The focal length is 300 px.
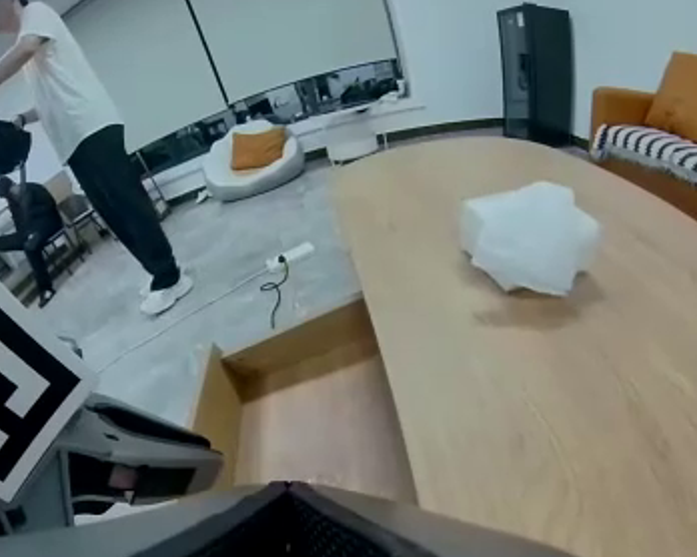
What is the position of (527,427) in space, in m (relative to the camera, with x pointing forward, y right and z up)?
(0.159, 0.111, -0.084)

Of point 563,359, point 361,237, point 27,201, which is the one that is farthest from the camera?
point 27,201

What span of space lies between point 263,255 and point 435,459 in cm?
142.0

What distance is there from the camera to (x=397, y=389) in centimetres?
19.9

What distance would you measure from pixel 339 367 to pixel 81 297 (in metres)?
2.395

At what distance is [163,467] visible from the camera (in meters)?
0.124

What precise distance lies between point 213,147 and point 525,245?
3007 millimetres

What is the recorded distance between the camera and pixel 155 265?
1.299 m

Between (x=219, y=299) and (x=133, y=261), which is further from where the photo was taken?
(x=133, y=261)

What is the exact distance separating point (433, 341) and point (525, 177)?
403mm

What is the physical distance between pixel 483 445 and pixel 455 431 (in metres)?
0.018

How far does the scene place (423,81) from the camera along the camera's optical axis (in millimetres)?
2731

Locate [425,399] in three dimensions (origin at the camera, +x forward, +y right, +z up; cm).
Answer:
(18.8, 5.3, -7.7)

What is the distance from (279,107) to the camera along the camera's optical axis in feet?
9.539

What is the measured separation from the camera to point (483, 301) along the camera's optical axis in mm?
257

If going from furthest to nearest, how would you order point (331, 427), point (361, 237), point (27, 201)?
1. point (27, 201)
2. point (361, 237)
3. point (331, 427)

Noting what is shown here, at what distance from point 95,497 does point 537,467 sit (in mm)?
237

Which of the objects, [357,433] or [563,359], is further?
[357,433]

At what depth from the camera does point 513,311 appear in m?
0.241

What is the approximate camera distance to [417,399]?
18.9cm

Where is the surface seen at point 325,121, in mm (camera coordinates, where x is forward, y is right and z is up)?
(2761, -177, 1475)

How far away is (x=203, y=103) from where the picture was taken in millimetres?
2728

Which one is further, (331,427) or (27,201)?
(27,201)
